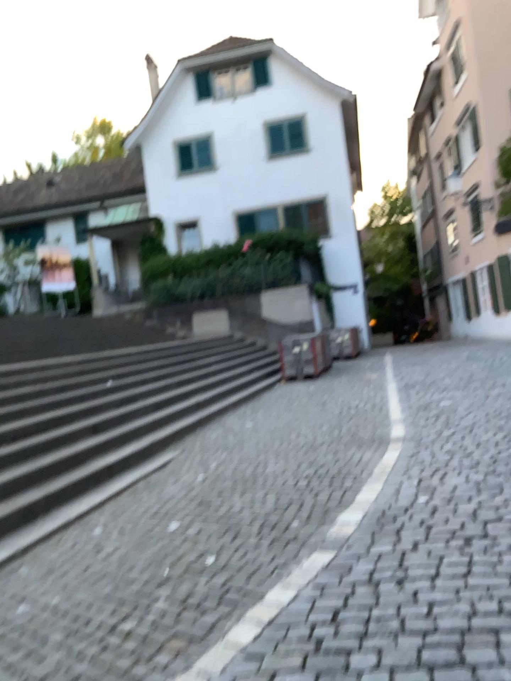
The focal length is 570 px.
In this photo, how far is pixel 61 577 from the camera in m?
3.43

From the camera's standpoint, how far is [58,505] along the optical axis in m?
4.54

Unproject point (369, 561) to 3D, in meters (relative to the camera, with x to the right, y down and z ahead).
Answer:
(0.64, 1.25, 3.15)

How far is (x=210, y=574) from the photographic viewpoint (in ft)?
10.7

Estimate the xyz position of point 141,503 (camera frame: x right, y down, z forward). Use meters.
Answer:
(-0.92, 1.39, 4.68)

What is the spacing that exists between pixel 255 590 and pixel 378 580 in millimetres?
636

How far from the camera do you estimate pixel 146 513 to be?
4418 millimetres

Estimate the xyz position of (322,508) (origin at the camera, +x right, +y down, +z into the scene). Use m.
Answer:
(0.49, 1.27, 4.14)

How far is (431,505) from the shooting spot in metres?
3.78

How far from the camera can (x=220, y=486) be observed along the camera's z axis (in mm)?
4938

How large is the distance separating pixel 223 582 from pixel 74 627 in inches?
31.2

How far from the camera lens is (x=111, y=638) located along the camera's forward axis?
2.69 m

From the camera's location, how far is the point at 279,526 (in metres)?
3.90

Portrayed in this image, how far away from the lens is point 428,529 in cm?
346
